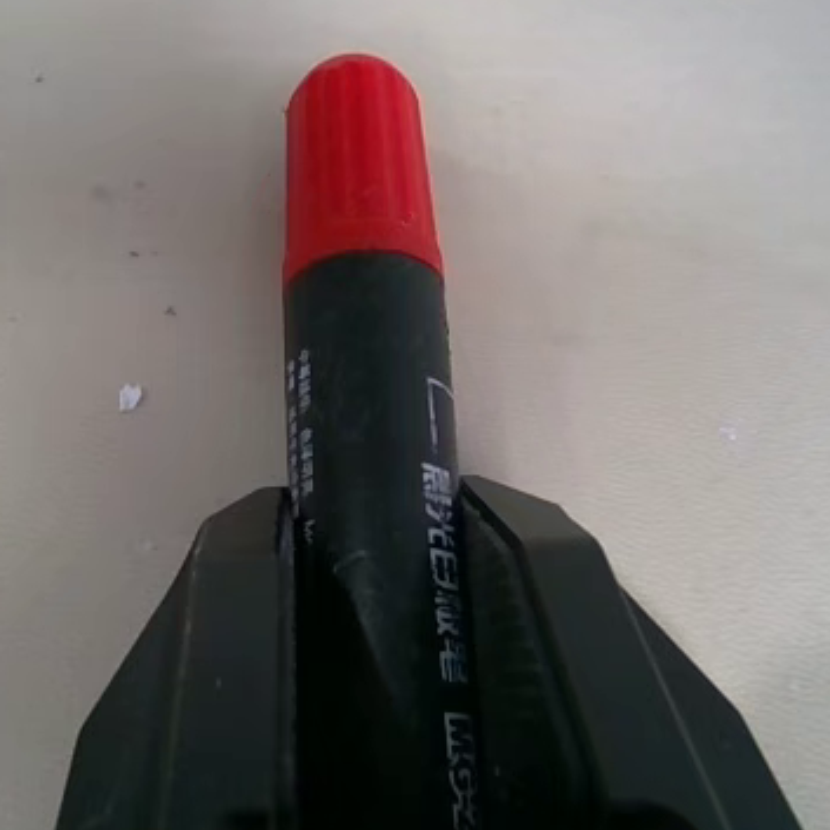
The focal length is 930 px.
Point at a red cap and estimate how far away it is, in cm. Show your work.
Position in the image: (358, 165)
Endpoints: (287, 169), (423, 163)
Span in the image = sqrt((423 - 287)^2 + (169 - 163)^2) = 136 px
Physical span ≈ 1.5 cm
Depth = focal length * physical span / span in the image = 930 * 1.5 / 136 = 10.3 cm
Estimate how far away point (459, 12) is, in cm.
13.2
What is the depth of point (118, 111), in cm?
12.4
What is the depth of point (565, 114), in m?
0.125
